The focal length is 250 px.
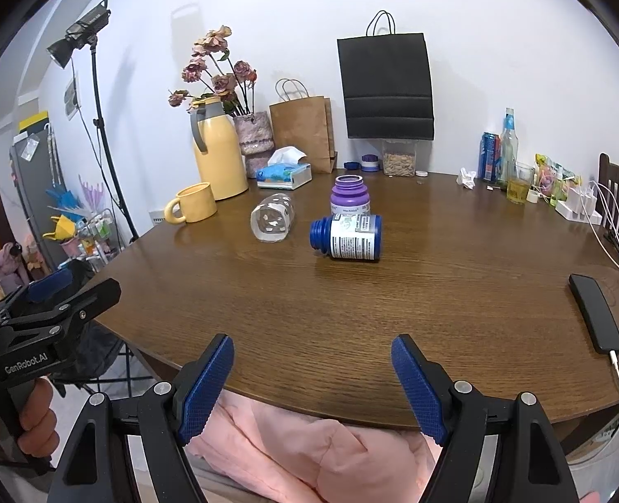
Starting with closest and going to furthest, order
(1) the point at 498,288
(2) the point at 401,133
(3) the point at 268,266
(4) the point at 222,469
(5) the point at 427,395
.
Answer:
(5) the point at 427,395, (4) the point at 222,469, (1) the point at 498,288, (3) the point at 268,266, (2) the point at 401,133

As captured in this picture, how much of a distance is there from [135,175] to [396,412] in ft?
5.411

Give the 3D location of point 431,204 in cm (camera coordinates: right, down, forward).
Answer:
(27.7, -11.1, 52.1)

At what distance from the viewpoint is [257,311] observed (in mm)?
299

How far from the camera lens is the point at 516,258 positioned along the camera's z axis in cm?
31.8

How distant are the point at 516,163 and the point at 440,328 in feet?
2.411

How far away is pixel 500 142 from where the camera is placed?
58.5 cm

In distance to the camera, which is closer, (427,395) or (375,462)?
(427,395)

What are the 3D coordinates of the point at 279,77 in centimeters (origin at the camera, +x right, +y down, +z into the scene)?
(-11.0, -62.3, 74.2)

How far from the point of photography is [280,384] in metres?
0.211

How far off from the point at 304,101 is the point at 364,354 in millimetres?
777

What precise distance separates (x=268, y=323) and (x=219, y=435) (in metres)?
0.144

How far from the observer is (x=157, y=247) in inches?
19.89

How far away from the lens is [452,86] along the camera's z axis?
22.92 inches

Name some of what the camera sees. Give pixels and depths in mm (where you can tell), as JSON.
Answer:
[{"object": "phone", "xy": [596, 318]}, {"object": "brown table", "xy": [440, 302], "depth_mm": 271}, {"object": "purple bottle", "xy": [350, 195], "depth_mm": 370}, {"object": "blue bottle", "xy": [348, 237], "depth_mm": 332}]

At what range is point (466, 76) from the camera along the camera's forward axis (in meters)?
0.541

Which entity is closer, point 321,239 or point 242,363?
point 242,363

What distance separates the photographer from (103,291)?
0.124 m
